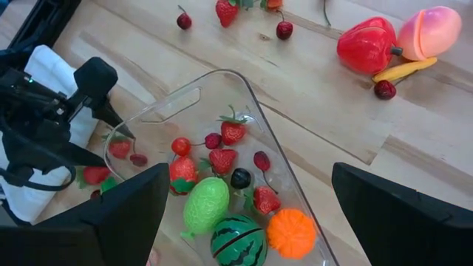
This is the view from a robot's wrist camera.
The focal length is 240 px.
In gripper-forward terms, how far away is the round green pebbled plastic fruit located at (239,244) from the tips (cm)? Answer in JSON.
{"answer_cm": 8.9}
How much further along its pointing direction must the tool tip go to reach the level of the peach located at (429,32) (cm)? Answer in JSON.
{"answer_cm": 17.1}
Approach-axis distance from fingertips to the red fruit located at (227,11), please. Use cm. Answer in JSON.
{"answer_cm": 27.8}
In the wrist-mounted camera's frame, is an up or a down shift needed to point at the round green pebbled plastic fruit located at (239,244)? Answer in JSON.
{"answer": "down"}
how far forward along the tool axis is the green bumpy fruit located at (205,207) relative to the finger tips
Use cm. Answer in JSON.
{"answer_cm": 12.7}
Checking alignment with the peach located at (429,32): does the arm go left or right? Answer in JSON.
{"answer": "right"}
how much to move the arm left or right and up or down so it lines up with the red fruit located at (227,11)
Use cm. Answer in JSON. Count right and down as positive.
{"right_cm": -2.3, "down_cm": -9.4}
